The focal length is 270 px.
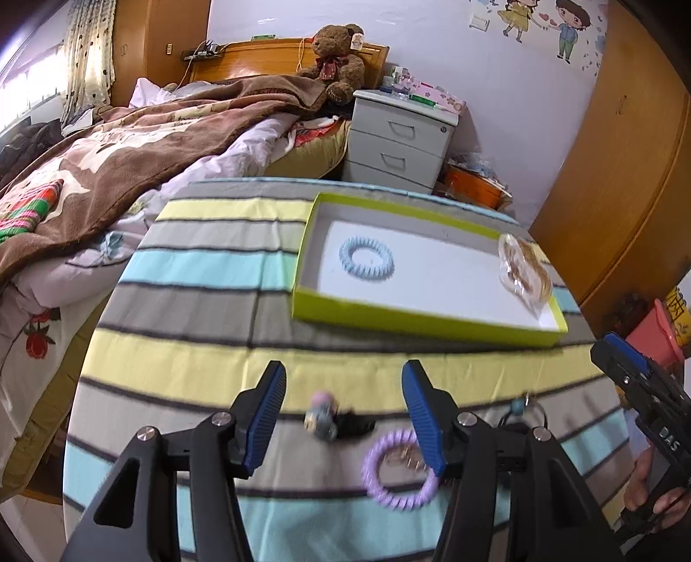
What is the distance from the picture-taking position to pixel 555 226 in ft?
3.127

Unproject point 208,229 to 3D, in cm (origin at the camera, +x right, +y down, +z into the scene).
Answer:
(-15.1, -5.9, 26.7)

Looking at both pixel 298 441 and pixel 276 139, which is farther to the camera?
pixel 276 139

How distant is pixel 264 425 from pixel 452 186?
1.253 m

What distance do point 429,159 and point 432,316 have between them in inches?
36.31

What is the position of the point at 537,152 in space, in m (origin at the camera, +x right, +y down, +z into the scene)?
(1.008, -0.698, 1.032)

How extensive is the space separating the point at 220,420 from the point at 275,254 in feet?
0.647

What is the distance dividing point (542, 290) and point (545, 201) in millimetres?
1389

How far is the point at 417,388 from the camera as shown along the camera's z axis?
0.323 ft

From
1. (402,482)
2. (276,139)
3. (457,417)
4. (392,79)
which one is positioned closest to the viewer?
(457,417)

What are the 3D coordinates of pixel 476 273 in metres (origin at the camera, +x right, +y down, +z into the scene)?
(0.154, -0.010, 0.290)

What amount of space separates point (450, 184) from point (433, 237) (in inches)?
37.42

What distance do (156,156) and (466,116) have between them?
1.353 meters

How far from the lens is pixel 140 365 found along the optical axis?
5.93 inches

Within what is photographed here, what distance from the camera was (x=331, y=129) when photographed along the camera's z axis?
0.943 m

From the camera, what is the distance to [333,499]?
12.1 centimetres

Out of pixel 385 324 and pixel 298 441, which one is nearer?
pixel 298 441

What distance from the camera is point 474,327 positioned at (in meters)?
0.199

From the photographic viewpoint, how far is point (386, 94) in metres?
0.939

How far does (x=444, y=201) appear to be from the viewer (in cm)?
40.4

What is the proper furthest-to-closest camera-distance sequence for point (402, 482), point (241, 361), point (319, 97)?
1. point (319, 97)
2. point (241, 361)
3. point (402, 482)

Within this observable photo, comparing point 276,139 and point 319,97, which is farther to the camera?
point 319,97

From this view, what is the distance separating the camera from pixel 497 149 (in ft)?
3.709
